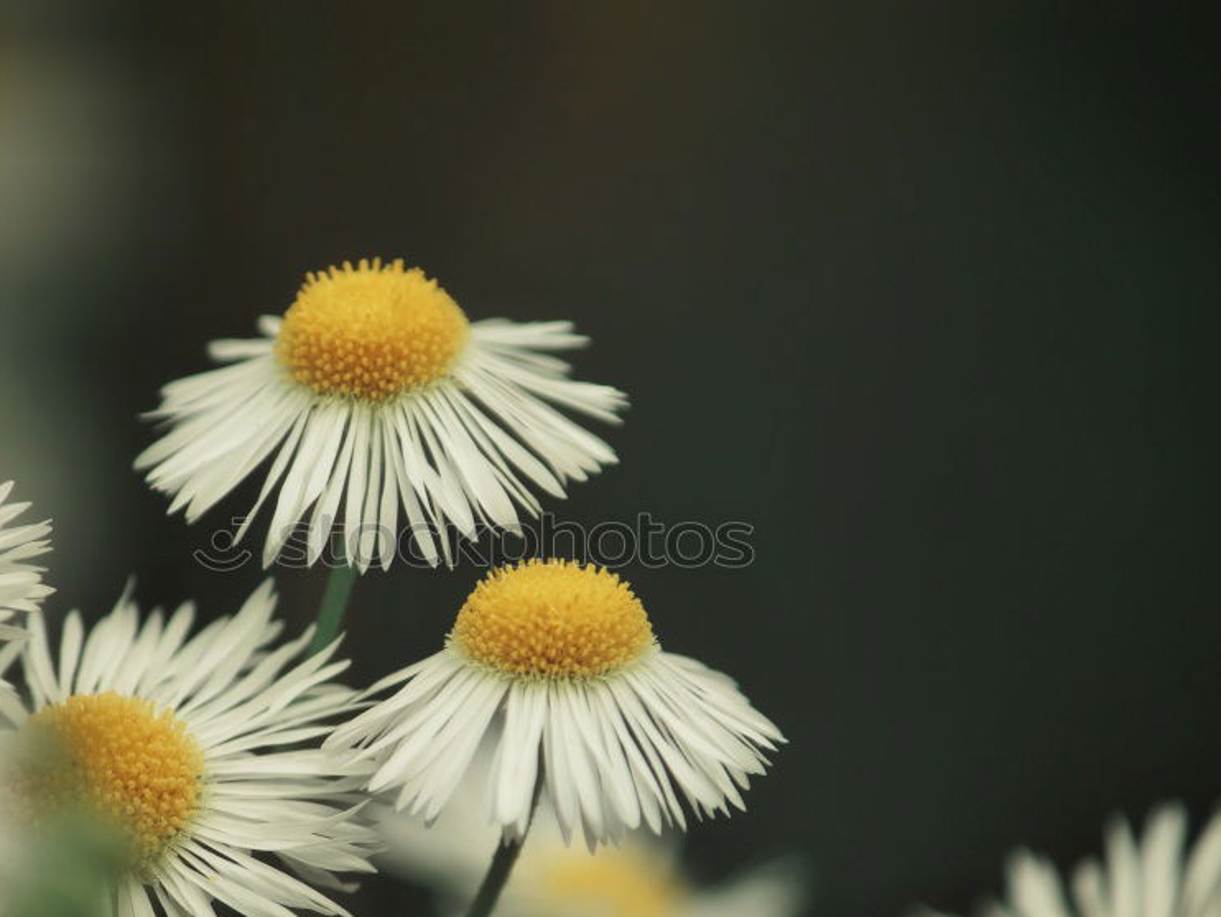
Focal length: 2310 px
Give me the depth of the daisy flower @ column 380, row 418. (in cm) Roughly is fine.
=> Maybe 9 cm.
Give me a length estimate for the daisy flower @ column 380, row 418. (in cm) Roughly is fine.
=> Maybe 2 cm.
